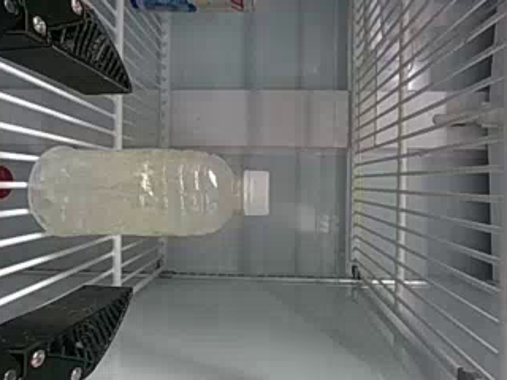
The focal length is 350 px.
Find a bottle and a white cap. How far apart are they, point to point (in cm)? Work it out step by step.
Bottle: at (140, 192), depth: about 21.6 cm
White cap: at (255, 178), depth: about 22.8 cm
Difference across the image: about 7.3 cm
Depth difference = 22.8 - 21.6 = 1.2 cm
Distance = sqrt(difference across the image^2 + depth difference^2) = sqrt(7.3^2 + 1.2^2) = 7.4 cm
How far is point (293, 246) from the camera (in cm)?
53.0
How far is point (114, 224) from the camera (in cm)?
22.1
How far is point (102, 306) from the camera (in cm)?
14.3
